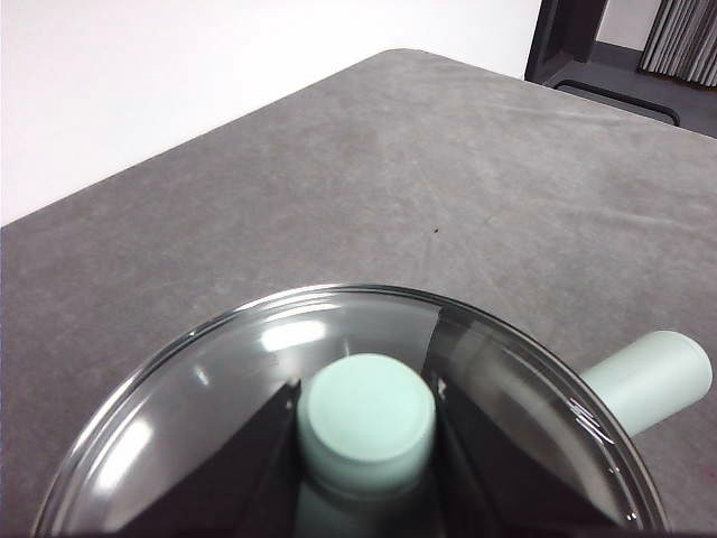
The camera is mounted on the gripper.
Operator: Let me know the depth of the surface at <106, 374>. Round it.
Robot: 13 in
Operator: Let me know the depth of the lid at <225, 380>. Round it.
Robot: 6 in
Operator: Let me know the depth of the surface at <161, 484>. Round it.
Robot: 6 in
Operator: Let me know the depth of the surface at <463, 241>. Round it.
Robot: 17 in
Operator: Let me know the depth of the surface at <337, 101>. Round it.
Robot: 25 in
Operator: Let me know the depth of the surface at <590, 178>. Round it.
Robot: 21 in
